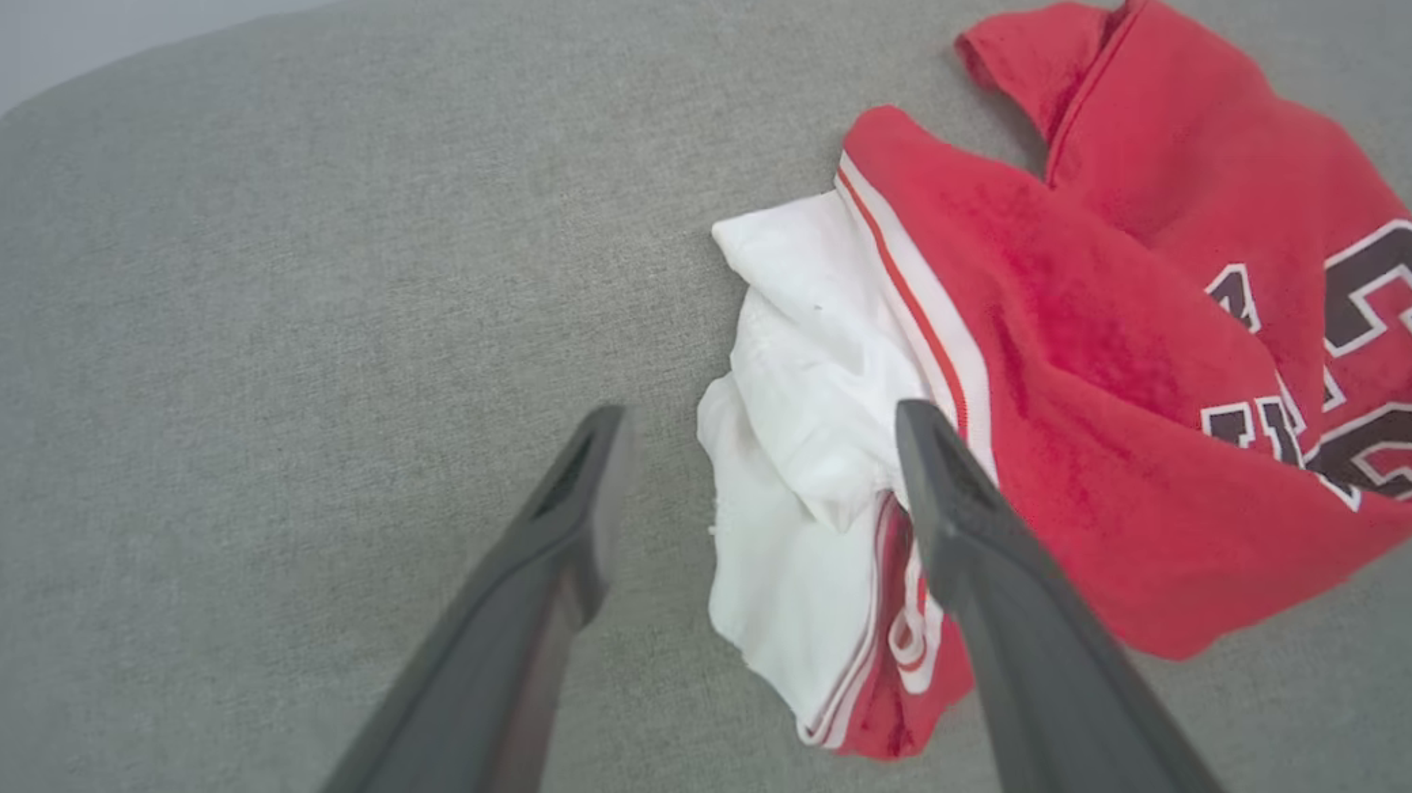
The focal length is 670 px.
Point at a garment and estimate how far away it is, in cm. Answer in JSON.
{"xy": [1196, 330], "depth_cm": 19.0}
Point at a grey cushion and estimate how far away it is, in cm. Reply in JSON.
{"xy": [309, 255], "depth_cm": 26.8}
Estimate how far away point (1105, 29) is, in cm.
27.4
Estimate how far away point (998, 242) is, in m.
0.213
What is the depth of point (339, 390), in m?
0.243
